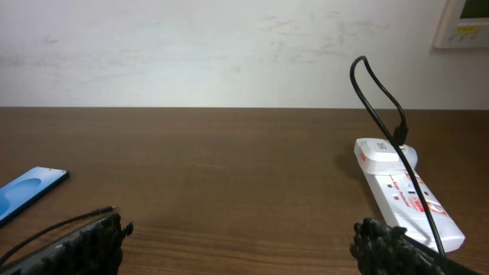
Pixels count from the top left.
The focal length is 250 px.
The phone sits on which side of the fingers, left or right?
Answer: It's left for the phone.
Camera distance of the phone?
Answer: 385 millimetres, roughly.
